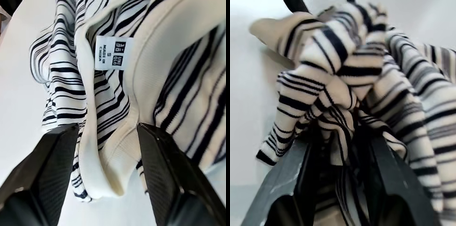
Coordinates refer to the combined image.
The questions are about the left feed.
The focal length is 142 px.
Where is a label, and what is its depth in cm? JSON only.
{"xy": [112, 52], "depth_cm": 10.8}
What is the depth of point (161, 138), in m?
0.071
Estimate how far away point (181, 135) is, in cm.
9.2
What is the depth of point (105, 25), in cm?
11.2
